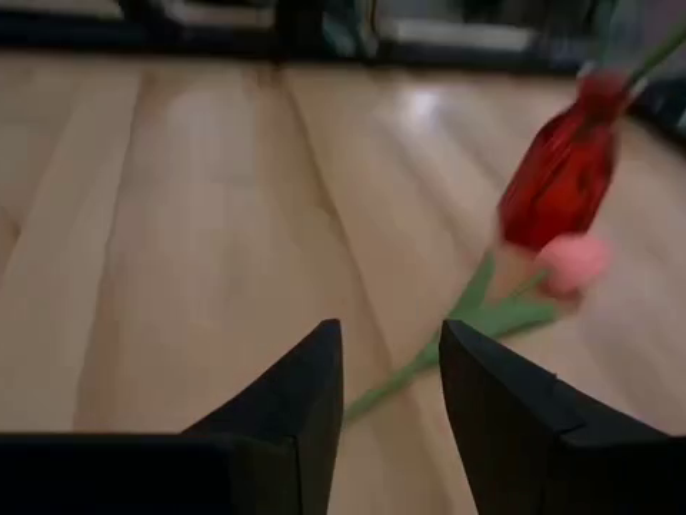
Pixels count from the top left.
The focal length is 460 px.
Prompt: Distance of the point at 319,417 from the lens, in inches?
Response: 2.8 in from the camera.

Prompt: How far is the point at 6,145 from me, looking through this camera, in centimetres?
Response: It's about 31.9 cm away.

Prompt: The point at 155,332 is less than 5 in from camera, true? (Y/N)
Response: N

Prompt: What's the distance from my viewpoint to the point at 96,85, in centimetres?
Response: About 40.5 cm from the camera.

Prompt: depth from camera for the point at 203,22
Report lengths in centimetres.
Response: 48.1 cm.

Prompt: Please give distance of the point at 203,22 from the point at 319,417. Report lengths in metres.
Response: Straight line: 0.509 m.

